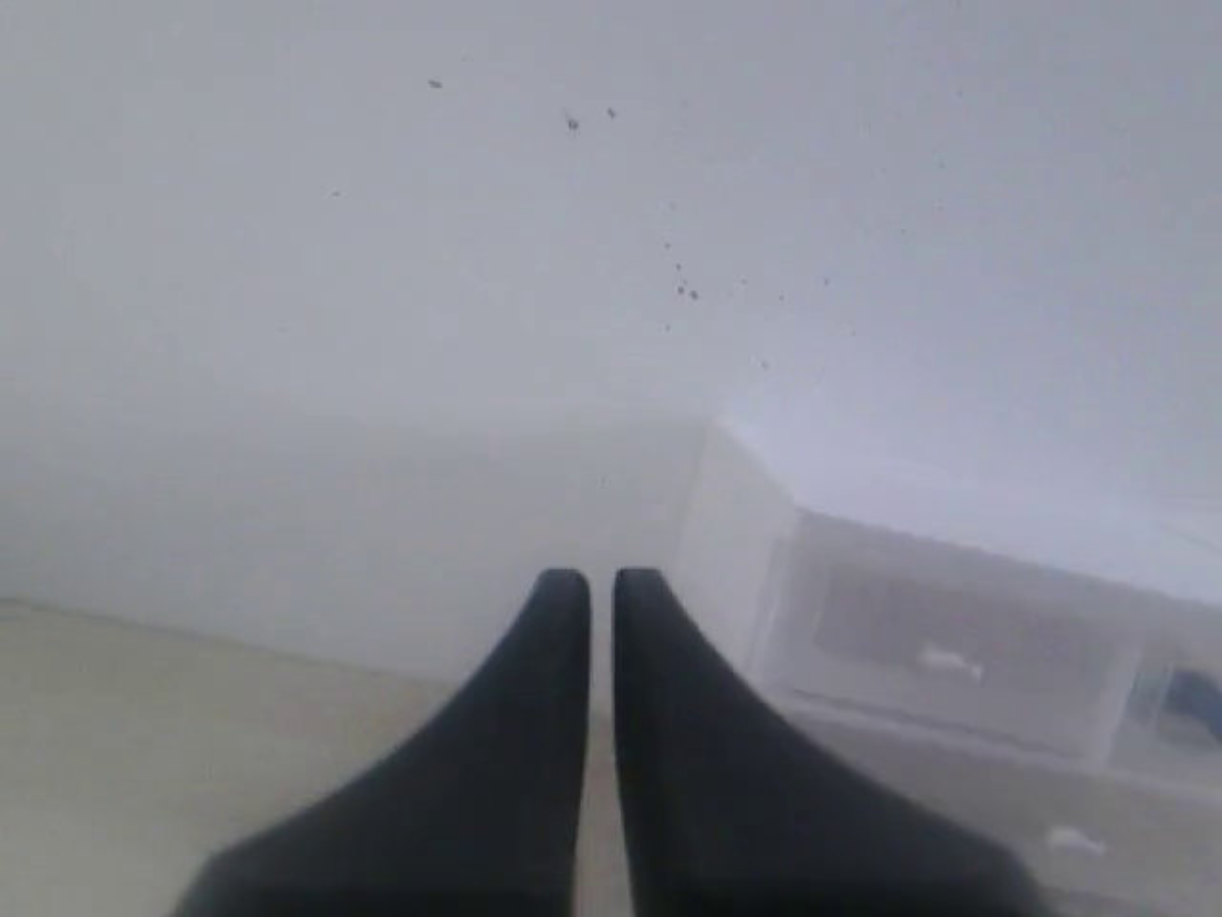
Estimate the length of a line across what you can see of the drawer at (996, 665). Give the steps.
True size ≈ 14.8 cm
Edge pixels: (809, 621), (1107, 692)
Size in pixels = sqrt((1107 - 809)^2 + (692 - 621)^2) = 306 px
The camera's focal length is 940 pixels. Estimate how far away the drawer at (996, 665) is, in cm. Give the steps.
Distance from the camera = focal length * true size / size in pixels = 940 * 14.8 / 306 = 45.5 cm
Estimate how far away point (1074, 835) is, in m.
0.477
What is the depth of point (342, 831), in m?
0.061
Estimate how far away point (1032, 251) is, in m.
0.627
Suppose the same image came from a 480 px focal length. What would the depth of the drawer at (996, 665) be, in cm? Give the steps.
Distance from the camera = focal length * true size / size in pixels = 480 * 14.8 / 306 = 23.2 cm
